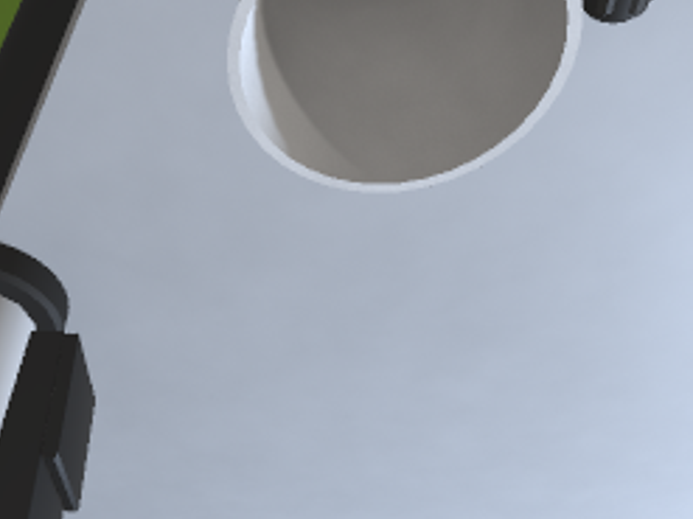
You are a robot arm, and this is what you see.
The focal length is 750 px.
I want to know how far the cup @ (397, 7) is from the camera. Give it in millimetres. 251 millimetres
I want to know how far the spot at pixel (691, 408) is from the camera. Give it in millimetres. 489 millimetres
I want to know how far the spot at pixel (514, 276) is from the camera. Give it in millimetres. 391 millimetres
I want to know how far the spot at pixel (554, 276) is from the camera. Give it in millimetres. 392 millimetres
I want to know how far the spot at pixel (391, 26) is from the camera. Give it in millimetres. 247 millimetres
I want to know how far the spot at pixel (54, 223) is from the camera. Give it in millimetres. 341 millimetres
